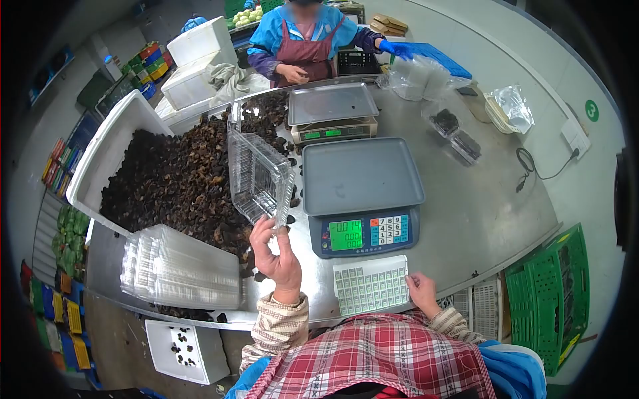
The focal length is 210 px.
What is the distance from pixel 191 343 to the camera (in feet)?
3.50

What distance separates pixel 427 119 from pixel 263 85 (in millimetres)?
1442

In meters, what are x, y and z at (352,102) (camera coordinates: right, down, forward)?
(0.136, -0.396, 0.755)

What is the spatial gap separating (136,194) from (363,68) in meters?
2.29

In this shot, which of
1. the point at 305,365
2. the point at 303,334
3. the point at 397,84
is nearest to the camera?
the point at 305,365

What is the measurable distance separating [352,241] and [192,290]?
0.45m

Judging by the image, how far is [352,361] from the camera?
7.26 inches

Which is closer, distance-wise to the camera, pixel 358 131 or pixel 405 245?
pixel 405 245

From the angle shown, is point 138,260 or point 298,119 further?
point 298,119

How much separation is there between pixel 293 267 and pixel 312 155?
0.39 metres

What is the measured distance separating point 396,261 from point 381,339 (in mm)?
310

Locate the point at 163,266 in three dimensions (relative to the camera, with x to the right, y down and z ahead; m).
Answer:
(-0.320, 0.137, 0.315)

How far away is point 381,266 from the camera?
53.0cm

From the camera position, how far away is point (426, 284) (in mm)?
462

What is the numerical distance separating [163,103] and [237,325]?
2659 millimetres

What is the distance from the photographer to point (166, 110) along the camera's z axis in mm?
1647

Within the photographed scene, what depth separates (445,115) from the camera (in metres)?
0.74

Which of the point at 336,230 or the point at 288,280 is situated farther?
the point at 336,230

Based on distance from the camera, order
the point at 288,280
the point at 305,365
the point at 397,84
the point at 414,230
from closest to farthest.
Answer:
the point at 305,365 < the point at 288,280 < the point at 414,230 < the point at 397,84

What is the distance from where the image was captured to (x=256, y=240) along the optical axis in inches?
12.24

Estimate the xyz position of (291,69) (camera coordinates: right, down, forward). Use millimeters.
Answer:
(-111, -541, 718)

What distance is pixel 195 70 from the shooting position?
4.248 ft

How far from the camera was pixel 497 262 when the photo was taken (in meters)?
0.52
